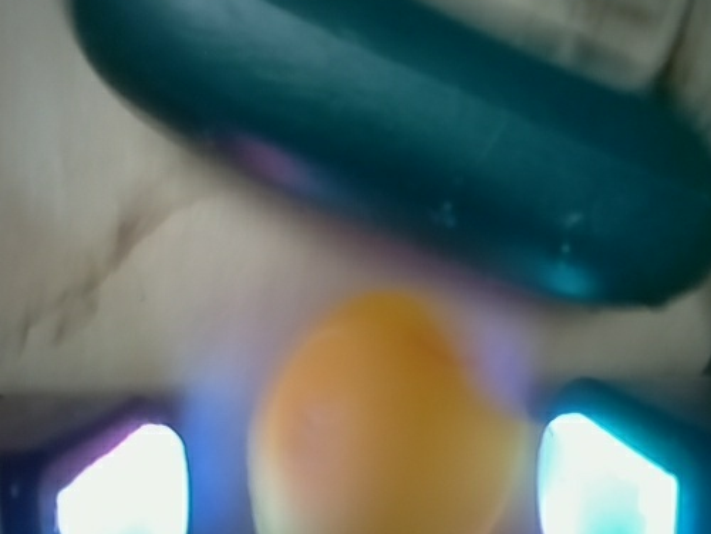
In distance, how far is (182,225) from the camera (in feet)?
0.232

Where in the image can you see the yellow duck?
(376, 445)

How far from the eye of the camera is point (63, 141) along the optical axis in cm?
6.9

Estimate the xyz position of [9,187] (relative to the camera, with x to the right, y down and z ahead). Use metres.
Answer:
(-0.053, -0.012, 0.068)

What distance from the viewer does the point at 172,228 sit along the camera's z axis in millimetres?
71

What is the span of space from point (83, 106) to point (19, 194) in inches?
0.65

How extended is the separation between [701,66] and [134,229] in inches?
3.84

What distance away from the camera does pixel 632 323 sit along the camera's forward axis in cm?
7.3

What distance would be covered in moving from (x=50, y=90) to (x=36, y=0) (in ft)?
0.049

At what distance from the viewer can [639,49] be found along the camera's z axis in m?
0.075

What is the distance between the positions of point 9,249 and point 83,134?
21 mm

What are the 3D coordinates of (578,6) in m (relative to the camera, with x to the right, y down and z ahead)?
(0.037, -0.043, 0.074)

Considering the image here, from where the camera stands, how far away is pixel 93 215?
6.9 cm

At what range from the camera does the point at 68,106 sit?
0.225 ft

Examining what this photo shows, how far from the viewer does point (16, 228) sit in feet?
0.224
